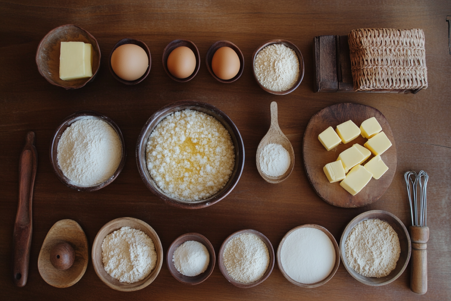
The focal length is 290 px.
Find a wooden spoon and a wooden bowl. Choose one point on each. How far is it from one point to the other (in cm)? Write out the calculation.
Wooden spoon: at (275, 139), depth ≈ 51.1 cm
Wooden bowl: at (206, 111), depth ≈ 49.1 cm
Offset across the image ≈ 12.8 cm
Depth offset = 51.1 − 49.1 = 2.0 cm
Distance = √(offset across the image² + depth offset²) = √(12.8² + 2.0²) = 13.0 cm
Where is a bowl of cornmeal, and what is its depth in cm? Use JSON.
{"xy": [190, 154], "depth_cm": 48.5}
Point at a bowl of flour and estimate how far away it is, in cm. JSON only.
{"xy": [87, 151], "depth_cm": 46.8}
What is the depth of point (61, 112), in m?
0.530
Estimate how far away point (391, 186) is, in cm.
52.7
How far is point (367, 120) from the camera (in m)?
0.510
